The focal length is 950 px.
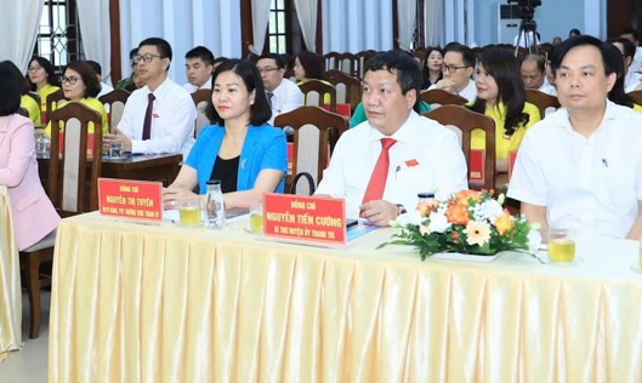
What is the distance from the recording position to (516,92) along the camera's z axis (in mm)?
3904

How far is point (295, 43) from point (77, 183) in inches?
272

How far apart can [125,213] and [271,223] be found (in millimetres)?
506

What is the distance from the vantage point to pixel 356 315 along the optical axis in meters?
2.09

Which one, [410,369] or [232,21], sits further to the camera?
[232,21]

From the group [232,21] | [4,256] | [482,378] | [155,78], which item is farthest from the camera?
[232,21]

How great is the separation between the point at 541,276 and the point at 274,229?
681 millimetres

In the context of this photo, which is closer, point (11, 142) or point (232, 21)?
point (11, 142)

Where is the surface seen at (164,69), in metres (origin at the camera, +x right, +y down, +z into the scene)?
(-0.86, -0.67, 5.19)

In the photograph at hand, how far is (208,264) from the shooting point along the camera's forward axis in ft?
7.56

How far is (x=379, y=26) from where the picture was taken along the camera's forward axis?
39.6ft

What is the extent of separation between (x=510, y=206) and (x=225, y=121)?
1.05m

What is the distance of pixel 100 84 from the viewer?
5486mm

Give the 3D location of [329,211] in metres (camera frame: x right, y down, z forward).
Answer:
(0.02, 0.05, 2.18)

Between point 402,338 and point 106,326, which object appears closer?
point 402,338

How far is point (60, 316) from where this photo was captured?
2.57m

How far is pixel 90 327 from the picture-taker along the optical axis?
2532 millimetres

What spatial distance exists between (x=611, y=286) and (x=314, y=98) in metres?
4.44

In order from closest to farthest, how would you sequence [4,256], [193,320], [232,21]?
[193,320]
[4,256]
[232,21]

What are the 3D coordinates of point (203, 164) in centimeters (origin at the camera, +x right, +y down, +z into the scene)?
(-40, -9, 319)

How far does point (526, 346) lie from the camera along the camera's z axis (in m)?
1.88

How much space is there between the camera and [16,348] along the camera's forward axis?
11.3 feet

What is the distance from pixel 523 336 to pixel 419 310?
228 millimetres
